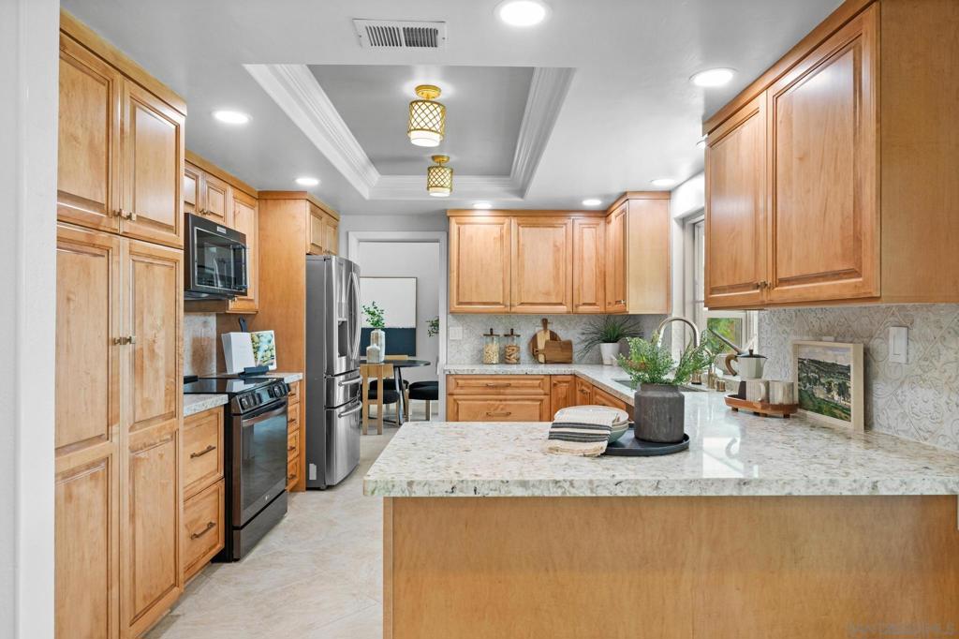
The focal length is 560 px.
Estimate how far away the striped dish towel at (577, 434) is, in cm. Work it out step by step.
Endpoints: (548, 431), (611, 431)
Physical size ≈ 20.1 cm
Size in the image = 611 − 548 = 63 px
Distance from the camera = focal length × physical size / size in the image = 560 × 20.1 / 63 = 178.7 cm
